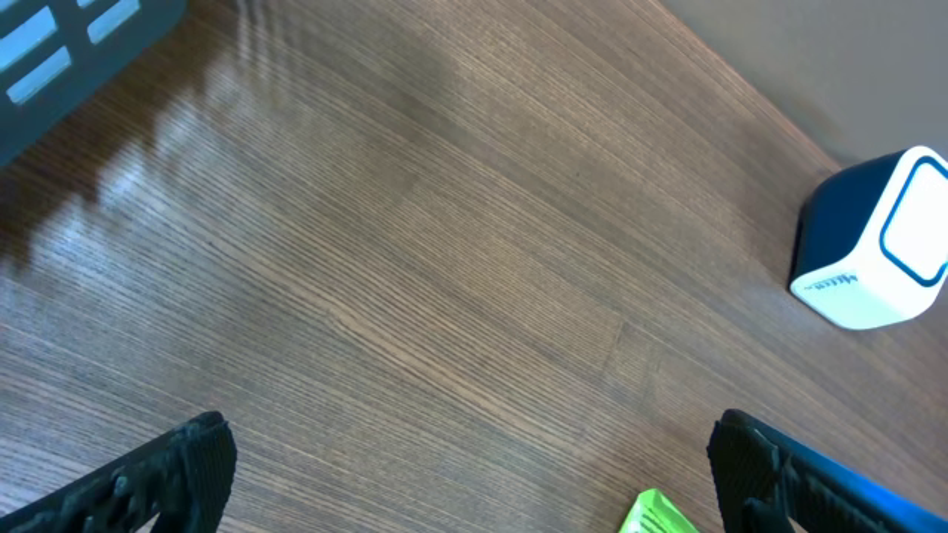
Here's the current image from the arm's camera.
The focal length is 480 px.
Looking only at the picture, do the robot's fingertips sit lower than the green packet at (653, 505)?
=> No.
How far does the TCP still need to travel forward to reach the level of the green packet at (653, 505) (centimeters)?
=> 11.4 centimeters.
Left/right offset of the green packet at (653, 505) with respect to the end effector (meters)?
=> 0.102 meters right.
